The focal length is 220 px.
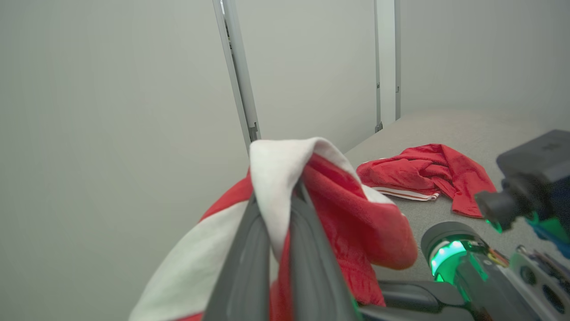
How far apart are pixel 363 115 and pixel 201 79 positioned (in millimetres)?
1051

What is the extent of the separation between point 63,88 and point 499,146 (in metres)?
1.061

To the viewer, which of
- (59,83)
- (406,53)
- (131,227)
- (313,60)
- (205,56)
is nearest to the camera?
(59,83)

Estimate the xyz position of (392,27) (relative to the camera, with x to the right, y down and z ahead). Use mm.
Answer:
(582, -690, 1164)

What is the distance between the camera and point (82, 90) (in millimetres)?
438

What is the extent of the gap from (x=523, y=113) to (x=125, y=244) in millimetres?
1445

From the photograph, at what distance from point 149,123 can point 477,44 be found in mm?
1316

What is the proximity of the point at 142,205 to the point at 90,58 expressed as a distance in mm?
359

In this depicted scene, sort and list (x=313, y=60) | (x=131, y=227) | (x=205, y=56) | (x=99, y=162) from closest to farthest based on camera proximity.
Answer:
(x=99, y=162) → (x=131, y=227) → (x=205, y=56) → (x=313, y=60)

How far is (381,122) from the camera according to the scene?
4.686ft

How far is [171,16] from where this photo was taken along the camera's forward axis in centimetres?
53.9

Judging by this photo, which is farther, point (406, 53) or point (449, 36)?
point (406, 53)

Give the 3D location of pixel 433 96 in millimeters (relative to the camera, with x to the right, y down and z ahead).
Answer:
(785, -303, 1131)

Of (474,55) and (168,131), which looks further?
(474,55)

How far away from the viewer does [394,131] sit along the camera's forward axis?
825 millimetres

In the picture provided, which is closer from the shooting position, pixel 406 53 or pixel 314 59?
pixel 314 59

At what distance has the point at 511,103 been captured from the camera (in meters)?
0.906

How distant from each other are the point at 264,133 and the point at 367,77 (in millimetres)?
868

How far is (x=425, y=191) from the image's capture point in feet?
1.400

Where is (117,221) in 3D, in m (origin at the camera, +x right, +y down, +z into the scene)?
(-0.410, 0.166, 0.517)

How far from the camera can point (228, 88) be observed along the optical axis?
68.7cm

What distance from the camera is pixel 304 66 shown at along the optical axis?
91.6 cm

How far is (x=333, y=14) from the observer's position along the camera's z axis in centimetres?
100.2
